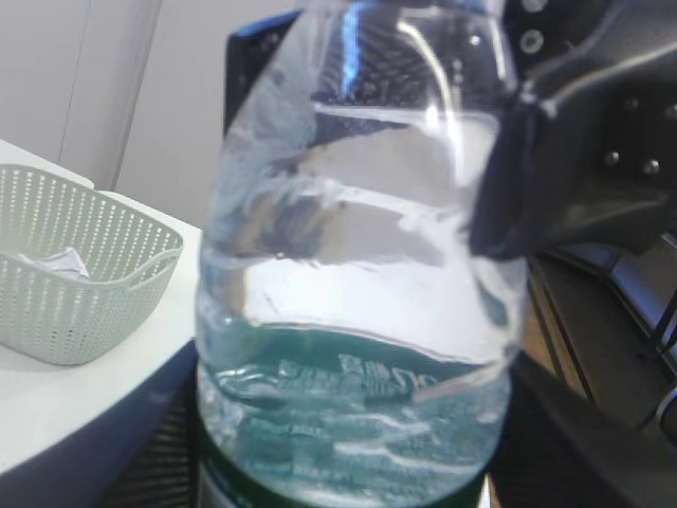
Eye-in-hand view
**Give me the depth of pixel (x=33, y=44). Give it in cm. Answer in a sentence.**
Seen from the camera, pixel (x=33, y=44) lies at a depth of 128.0 cm.

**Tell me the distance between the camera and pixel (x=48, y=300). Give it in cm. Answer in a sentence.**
The picture puts pixel (x=48, y=300) at a depth of 39.5 cm.

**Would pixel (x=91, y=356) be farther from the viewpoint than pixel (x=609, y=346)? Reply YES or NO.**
NO

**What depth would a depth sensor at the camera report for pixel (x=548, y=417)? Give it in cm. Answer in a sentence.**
In camera coordinates, pixel (x=548, y=417) has a depth of 8.4 cm.

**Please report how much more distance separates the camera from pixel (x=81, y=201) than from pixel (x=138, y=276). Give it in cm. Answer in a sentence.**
Seen from the camera, pixel (x=81, y=201) lies further off than pixel (x=138, y=276) by about 11.2 cm.

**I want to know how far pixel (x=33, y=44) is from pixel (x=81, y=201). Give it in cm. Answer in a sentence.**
The segment joining pixel (x=33, y=44) and pixel (x=81, y=201) has a length of 98.1 cm.

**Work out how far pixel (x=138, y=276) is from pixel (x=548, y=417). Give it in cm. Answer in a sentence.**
Pixel (x=138, y=276) and pixel (x=548, y=417) sit about 39.9 cm from each other.

